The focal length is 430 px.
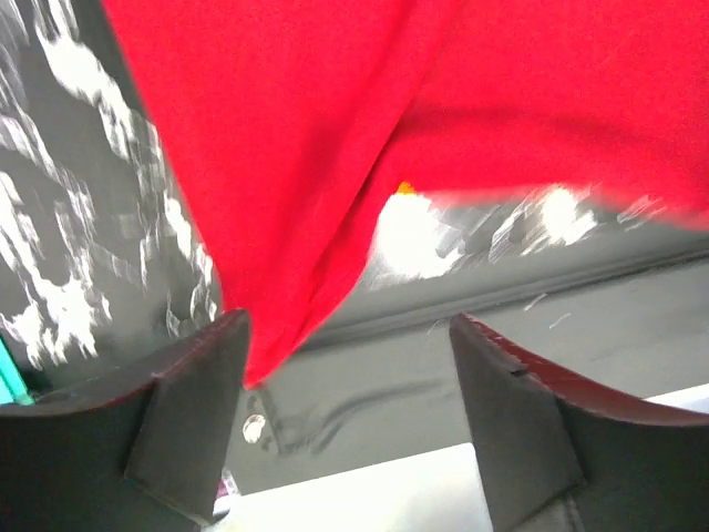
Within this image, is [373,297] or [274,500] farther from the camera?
[274,500]

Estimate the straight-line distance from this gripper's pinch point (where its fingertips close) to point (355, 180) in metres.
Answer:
0.137

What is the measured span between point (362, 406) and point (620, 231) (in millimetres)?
239

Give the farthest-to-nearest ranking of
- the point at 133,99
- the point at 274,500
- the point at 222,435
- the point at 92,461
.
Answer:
the point at 274,500
the point at 133,99
the point at 222,435
the point at 92,461

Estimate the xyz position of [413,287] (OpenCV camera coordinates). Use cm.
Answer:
(4.3, 1.3, 32.0)

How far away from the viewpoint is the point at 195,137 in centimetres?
26.4

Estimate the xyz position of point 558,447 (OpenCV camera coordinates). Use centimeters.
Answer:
(3.5, 3.1, 7.4)

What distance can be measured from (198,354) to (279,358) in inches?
8.05

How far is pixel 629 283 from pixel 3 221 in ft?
1.467

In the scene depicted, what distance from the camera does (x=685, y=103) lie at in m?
0.287

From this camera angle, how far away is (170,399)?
87 millimetres

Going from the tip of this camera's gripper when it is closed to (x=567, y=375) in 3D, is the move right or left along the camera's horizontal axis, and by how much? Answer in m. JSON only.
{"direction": "right", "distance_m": 0.048}

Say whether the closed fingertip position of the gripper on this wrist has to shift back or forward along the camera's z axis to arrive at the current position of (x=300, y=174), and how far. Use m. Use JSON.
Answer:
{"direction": "forward", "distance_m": 0.121}

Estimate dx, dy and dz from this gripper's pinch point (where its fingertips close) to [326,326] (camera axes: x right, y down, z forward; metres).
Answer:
(-0.021, 0.023, 0.175)

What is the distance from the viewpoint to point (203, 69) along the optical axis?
0.827 ft

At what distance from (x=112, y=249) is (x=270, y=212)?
0.366 ft

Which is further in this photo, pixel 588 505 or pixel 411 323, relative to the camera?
pixel 411 323

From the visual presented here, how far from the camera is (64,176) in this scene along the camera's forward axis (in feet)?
0.885

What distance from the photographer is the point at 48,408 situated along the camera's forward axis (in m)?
0.066

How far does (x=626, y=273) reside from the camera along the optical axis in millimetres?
333

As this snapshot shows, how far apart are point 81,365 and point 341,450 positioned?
21.1cm

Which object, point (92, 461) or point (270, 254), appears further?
point (270, 254)

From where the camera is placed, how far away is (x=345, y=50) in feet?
0.834

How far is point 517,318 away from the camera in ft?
1.098

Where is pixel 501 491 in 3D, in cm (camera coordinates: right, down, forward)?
(3.5, 5.3, 10.3)

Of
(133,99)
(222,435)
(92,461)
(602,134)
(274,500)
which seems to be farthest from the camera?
(274,500)

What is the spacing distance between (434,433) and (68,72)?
1.198 ft
